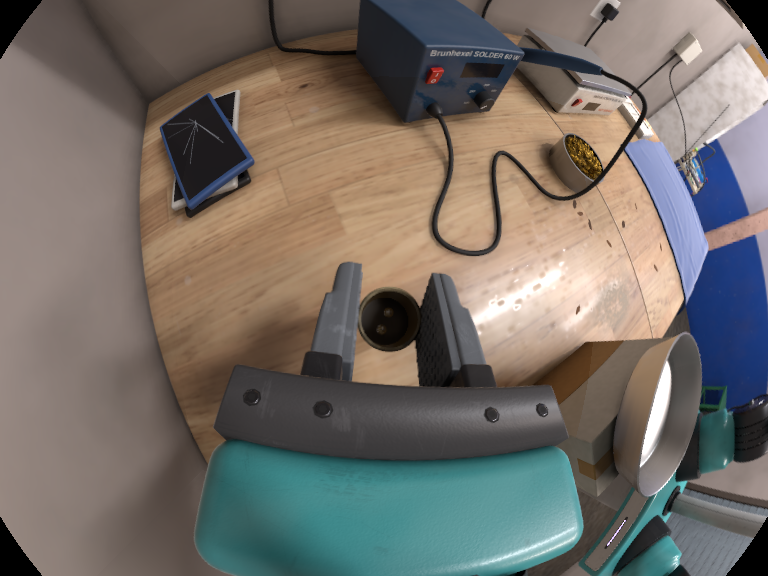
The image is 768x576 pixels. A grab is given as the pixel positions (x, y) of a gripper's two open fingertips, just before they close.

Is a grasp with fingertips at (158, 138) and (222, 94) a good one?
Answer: No

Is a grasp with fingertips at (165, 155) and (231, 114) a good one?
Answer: Yes

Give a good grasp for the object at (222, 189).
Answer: [[170, 178], [244, 126]]

